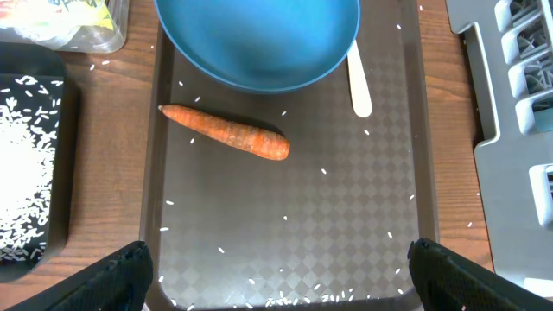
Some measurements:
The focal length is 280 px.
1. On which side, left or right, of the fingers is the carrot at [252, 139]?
Left, as far as I can tell.
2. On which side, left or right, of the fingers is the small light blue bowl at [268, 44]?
Left, as far as I can tell.
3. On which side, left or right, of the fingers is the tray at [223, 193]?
Left, as far as I can tell.
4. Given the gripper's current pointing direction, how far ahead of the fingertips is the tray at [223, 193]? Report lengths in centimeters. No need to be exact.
Still 16 cm.
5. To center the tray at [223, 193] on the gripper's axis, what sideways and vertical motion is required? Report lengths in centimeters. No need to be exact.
The sideways and vertical offset from the gripper's axis to the tray at [223, 193] is 5 cm left and 8 cm down.
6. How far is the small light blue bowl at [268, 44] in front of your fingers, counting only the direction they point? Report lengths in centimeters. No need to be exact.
27 cm ahead.
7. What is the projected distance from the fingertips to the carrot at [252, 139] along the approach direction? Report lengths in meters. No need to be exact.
It's 0.18 m.
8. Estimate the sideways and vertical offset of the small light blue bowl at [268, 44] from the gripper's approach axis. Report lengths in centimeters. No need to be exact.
Go 1 cm left and 5 cm up.
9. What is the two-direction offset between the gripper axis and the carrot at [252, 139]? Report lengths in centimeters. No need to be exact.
The gripper should go 2 cm left and 3 cm down.
